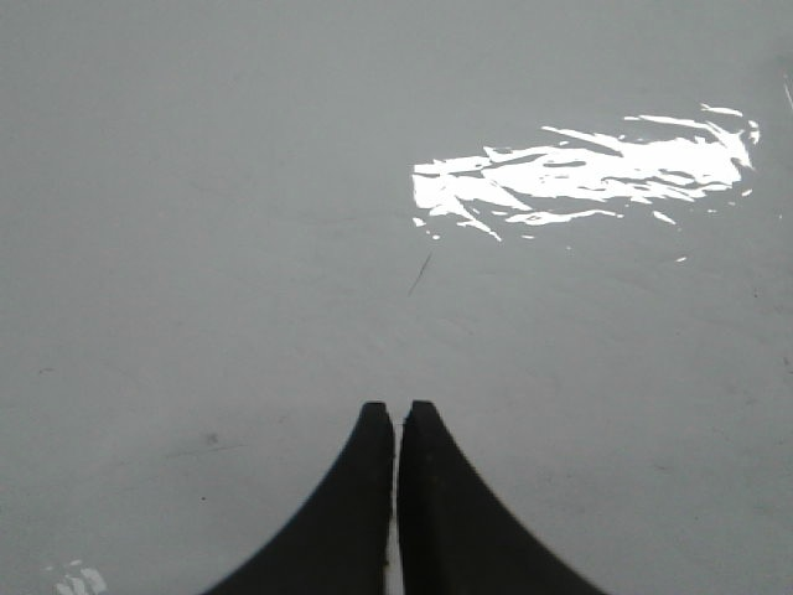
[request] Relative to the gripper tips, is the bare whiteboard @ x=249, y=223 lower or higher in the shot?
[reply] higher
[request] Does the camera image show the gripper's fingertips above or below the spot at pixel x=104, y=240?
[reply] below
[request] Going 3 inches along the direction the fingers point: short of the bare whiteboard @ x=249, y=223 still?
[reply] yes
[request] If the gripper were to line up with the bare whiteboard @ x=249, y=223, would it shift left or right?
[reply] left
